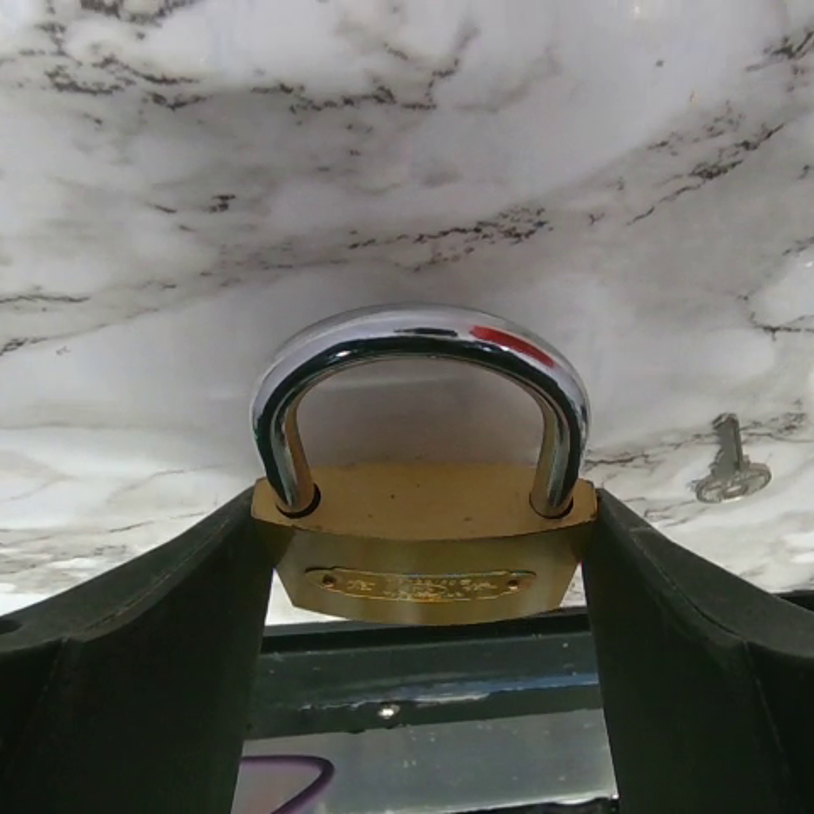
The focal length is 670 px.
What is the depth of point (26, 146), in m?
0.086
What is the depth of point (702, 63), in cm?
8.7
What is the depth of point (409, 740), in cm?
38.8
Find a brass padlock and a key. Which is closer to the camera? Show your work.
Brass padlock: pixel (411, 543), depth ≈ 13.0 cm
Key: pixel (735, 479), depth ≈ 18.0 cm
Depths: 13.0 < 18.0
Closer: brass padlock
